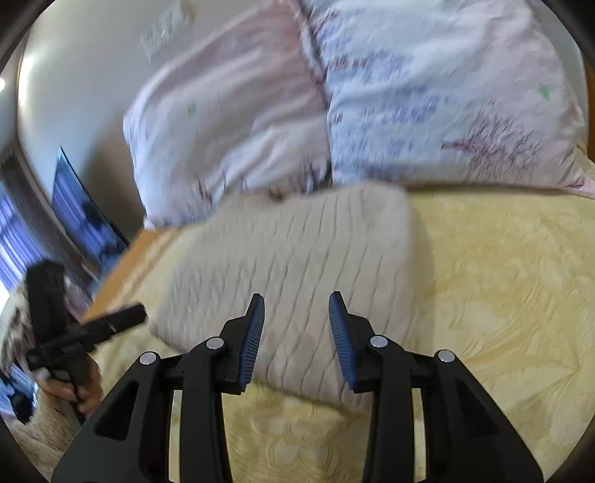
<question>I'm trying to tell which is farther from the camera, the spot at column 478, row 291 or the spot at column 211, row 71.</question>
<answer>The spot at column 211, row 71</answer>
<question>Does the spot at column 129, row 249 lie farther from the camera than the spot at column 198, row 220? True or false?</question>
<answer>True</answer>
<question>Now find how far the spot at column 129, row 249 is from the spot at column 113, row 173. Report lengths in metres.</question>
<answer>About 0.448 m</answer>
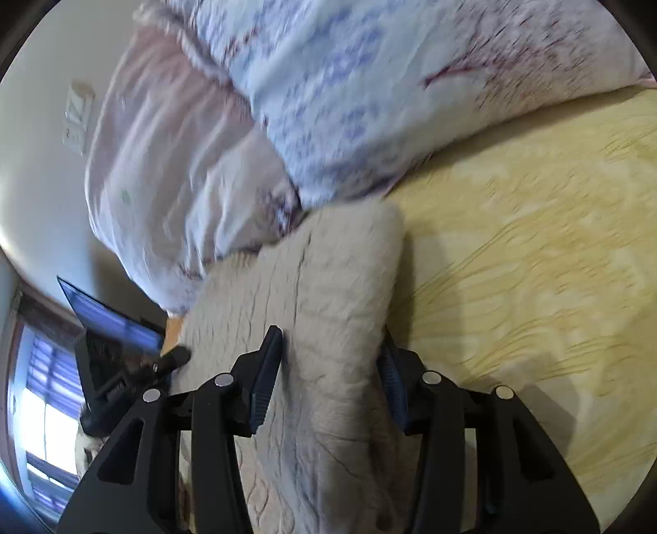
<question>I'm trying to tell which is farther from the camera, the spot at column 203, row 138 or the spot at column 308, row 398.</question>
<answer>The spot at column 203, row 138</answer>
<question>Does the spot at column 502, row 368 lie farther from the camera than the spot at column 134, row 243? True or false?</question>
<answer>False</answer>
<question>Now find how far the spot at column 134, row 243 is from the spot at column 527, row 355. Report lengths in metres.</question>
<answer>About 0.462 m</answer>
